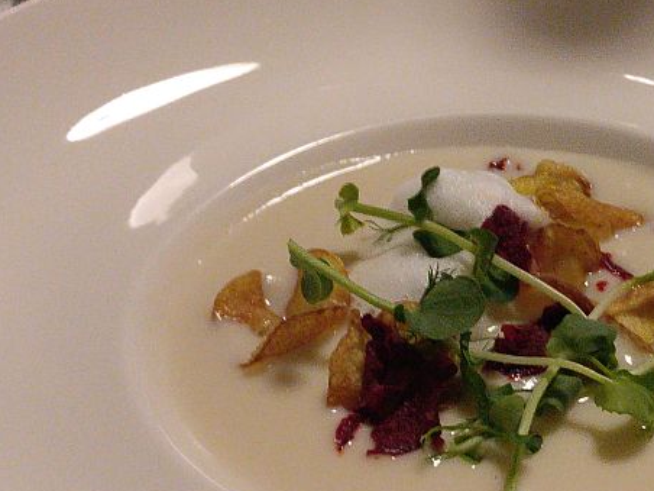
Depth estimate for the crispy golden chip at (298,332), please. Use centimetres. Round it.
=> About 27 cm.
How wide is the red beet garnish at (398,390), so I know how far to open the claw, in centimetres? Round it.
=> I'd put it at 2 cm.
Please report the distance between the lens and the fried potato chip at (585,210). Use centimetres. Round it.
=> I'd estimate 30 cm.
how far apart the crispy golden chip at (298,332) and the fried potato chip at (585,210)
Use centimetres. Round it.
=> roughly 7 cm
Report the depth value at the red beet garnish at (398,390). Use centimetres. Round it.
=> About 26 cm.
